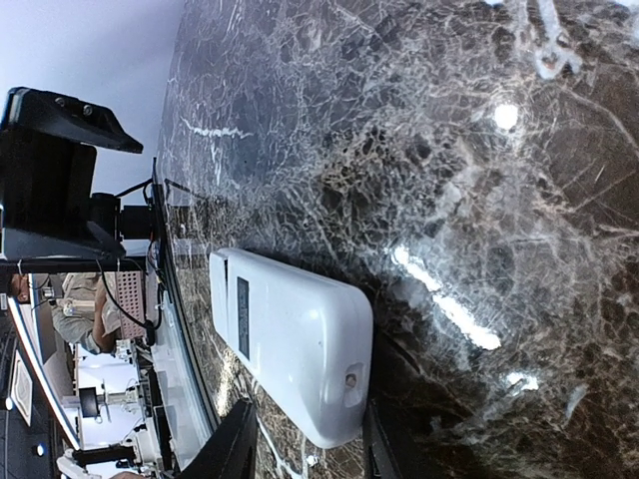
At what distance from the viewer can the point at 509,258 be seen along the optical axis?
0.07m

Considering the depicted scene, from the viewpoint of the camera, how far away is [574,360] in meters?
0.05

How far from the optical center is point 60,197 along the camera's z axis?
17.7cm

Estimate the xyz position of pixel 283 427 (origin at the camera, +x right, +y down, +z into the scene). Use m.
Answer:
(-0.014, 0.100, 0.164)

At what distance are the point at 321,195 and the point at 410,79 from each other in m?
0.06

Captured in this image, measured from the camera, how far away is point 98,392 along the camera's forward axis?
278.4cm

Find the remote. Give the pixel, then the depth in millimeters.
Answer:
[291,344], 109 millimeters

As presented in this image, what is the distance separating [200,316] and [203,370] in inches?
2.26

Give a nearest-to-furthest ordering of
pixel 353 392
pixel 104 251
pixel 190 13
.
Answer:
pixel 353 392
pixel 104 251
pixel 190 13

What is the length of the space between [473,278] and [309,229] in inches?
2.98

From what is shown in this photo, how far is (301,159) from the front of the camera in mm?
143

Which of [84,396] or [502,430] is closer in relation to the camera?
[502,430]

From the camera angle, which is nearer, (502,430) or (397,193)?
(502,430)

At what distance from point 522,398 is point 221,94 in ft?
0.88

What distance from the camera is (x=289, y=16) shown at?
0.15 meters

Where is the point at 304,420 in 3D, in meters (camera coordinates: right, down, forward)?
(-0.002, 0.059, 0.101)

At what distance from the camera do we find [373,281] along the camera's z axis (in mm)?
105

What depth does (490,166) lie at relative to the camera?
2.74 inches
